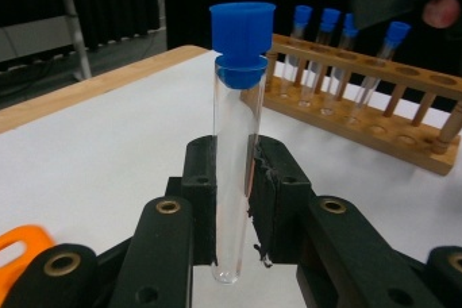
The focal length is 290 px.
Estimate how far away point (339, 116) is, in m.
0.35
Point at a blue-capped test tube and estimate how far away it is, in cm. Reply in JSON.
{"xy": [242, 19], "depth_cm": 5.7}
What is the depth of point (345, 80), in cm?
36.1
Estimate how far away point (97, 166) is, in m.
0.30
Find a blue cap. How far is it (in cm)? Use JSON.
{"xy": [303, 11], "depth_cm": 31.4}
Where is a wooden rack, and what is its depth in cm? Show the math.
Pixel: (423, 145)
Opposite edges: (362, 143), (382, 62)
Apparent span = sqrt((382 - 362)**2 + (143 - 62)**2) = 83 px
Real span ~ 8.9 cm
Depth = focal length * real span / apparent span = 290 * 8.9 / 83 = 31.1 cm
